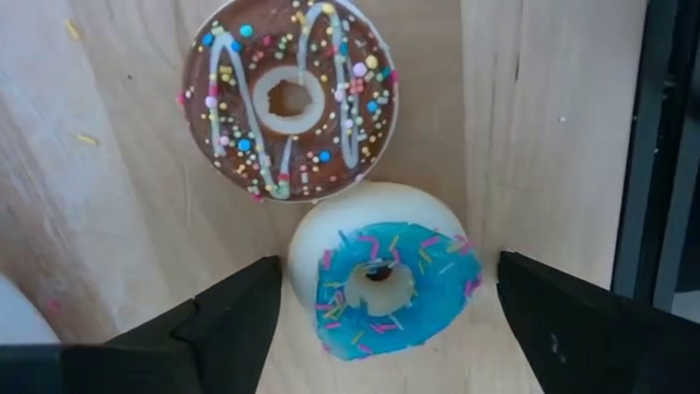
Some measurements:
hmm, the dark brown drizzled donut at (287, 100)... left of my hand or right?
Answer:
left
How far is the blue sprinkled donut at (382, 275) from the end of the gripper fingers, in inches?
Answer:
0.4
